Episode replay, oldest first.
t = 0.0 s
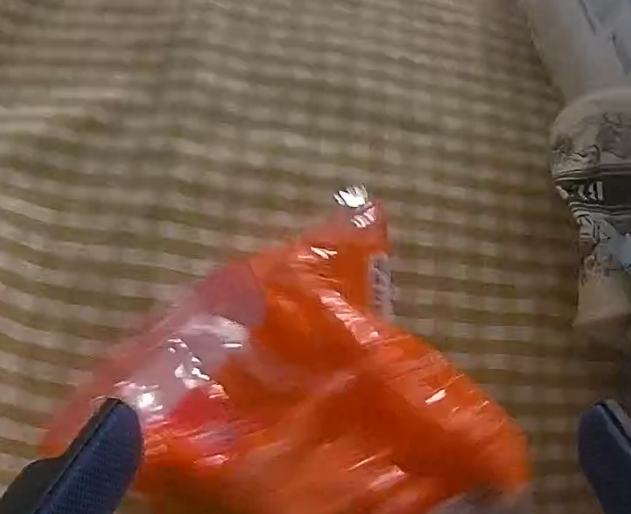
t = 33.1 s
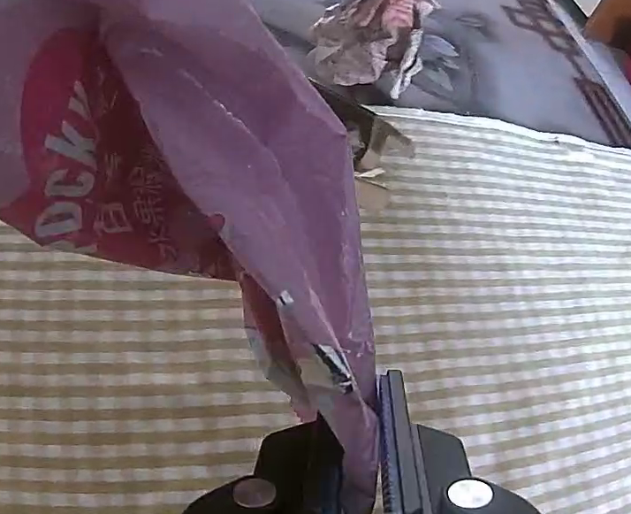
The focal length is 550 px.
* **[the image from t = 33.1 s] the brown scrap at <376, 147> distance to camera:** 11.2 in
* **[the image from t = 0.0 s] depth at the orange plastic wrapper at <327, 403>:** 4.3 in
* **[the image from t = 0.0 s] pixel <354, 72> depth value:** 6.9 in
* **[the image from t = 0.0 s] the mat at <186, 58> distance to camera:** 6.6 in
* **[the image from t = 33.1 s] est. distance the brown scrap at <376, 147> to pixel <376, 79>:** 2.2 in
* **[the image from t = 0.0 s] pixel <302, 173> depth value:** 6.3 in
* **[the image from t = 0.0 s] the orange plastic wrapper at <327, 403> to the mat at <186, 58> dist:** 4.7 in
